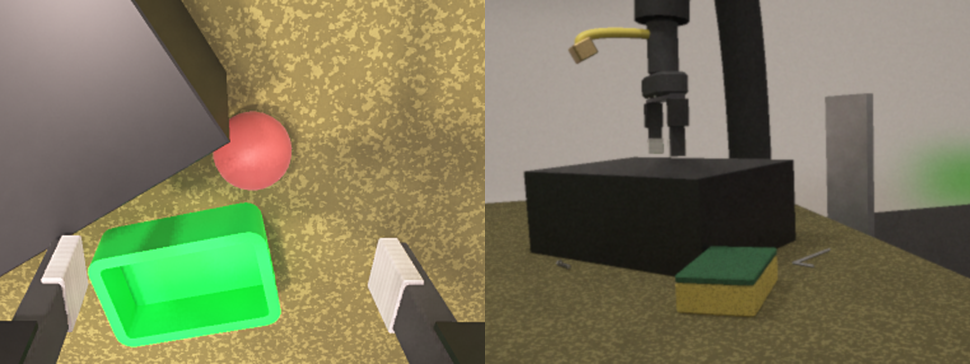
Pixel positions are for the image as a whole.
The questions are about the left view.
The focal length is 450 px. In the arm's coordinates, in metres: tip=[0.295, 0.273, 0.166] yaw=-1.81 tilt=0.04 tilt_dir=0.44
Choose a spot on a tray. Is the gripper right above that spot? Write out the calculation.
Tray: pixel (186, 280)
Where the gripper would land: (227, 180)
Offset right in the image ≈ -0.023 m
Offset up in the image ≈ -0.087 m
Image right, in the arm's axes = (cos(yaw), sin(yaw)) = (cos(-1.81), sin(-1.81)) = (-0.237, -0.972)
Image up, in the arm's axes = (-sin(yaw), cos(yaw)) = (0.972, -0.237)
Move = offset right · image right + offset up · image up = -0.023 · (-0.237, -0.972) + (-0.087) · (0.972, -0.237) = (-0.079, 0.043) m
Goal = tip + move = (0.295, 0.273) + (-0.079, 0.043) = (0.216, 0.316) m
Length of the move = √((-0.079)² + 0.043²) = 0.090 m
Lined up (within 0.02 m)? 0.090 ≥ 0.02, so no
